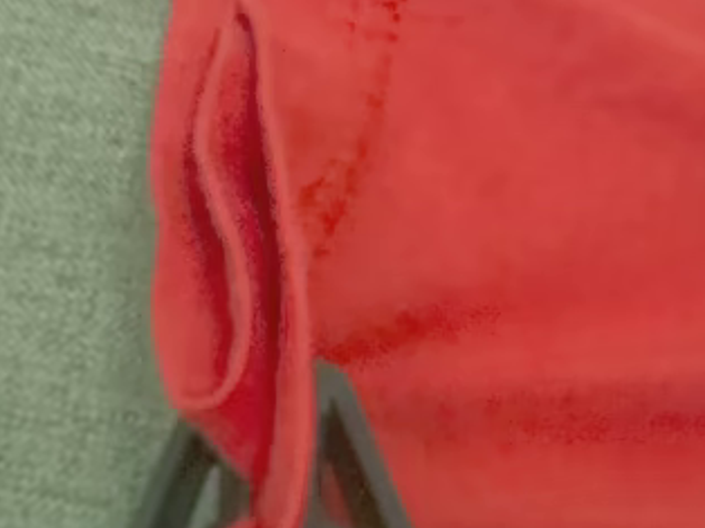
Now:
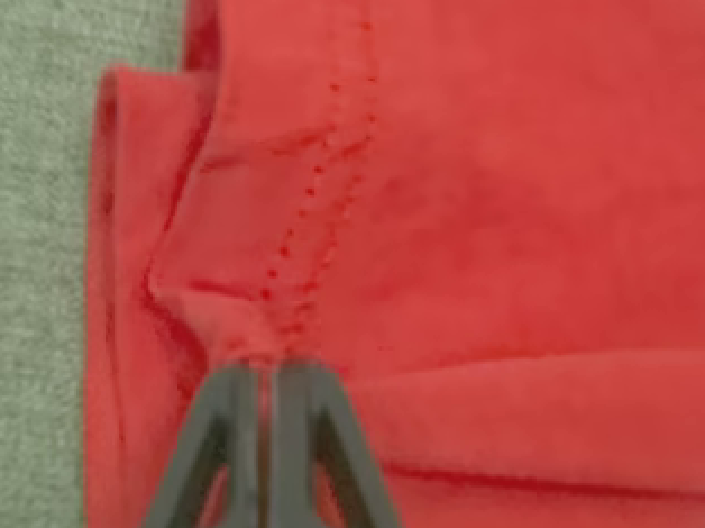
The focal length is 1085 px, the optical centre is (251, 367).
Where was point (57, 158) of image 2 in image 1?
out of view
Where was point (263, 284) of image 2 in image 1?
out of view
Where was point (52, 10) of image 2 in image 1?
out of view
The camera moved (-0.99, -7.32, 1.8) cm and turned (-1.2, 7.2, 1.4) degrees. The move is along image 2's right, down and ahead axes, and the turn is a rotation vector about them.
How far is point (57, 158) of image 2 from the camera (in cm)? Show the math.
In image 1: out of view, so can't triangulate
Depth by eye ≈ 13.0 cm
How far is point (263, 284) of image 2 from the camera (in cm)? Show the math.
In image 1: out of view, so can't triangulate
Depth by eye ≈ 12.2 cm
